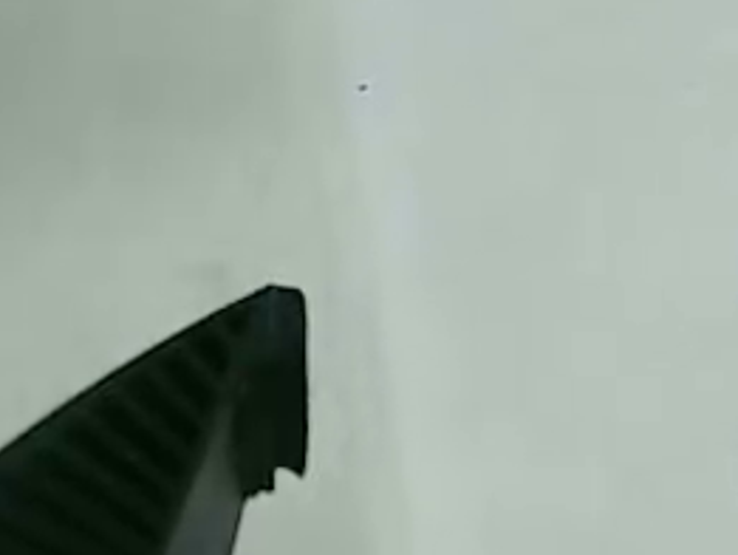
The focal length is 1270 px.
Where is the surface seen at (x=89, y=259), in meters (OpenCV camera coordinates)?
(-0.045, -0.003, 0.206)

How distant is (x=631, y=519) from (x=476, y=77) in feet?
0.264

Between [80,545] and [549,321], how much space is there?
0.416ft

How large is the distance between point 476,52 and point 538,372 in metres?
0.055

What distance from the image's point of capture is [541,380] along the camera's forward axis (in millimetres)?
216

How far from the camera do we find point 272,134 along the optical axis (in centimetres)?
20.3

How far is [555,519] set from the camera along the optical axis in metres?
0.222

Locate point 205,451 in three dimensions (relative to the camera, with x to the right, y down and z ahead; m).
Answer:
(-0.014, 0.015, 0.111)

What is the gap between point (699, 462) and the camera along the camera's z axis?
221 mm

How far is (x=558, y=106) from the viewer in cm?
20.5

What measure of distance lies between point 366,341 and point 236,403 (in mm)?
95

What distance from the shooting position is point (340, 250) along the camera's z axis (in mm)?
209

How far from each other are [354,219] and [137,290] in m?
0.037

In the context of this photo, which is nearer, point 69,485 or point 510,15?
point 69,485

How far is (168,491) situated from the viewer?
4.16 inches

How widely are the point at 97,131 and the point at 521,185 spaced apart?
0.226 feet

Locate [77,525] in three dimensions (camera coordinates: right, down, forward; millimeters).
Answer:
(-22, 19, 100)

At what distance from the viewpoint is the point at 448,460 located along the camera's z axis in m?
0.218

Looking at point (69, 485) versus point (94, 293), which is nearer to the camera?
point (69, 485)

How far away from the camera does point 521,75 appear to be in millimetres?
204
